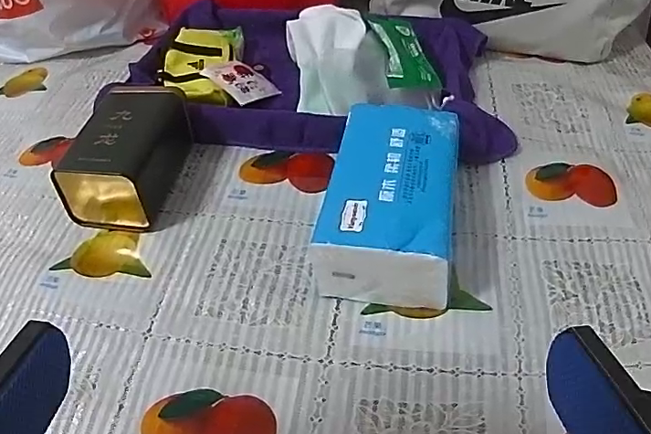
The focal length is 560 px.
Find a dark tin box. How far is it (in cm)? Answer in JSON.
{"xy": [120, 166], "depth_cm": 41.0}
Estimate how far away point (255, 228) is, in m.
0.44
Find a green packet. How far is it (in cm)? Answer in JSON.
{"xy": [404, 52], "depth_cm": 52.9}
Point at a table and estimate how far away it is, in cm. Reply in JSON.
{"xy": [390, 422], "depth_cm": 30.6}
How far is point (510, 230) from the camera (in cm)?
41.6
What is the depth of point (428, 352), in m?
0.34
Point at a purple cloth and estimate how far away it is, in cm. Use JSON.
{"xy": [262, 130], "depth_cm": 50.2}
